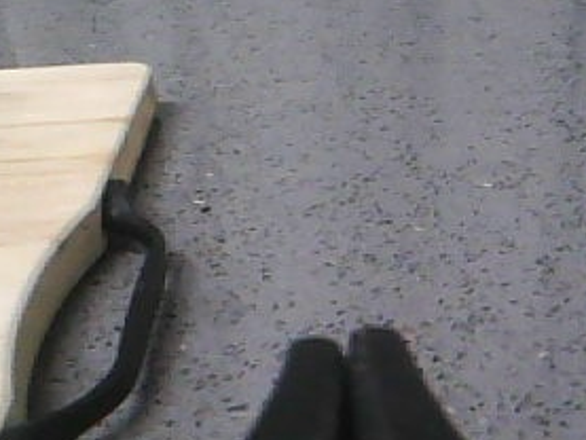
Give me the range from the camera to the surface at <364, 237>. Say it as you would aloud.
twenty-nine centimetres
Find the black strap handle and give the pixel.
<136, 328>
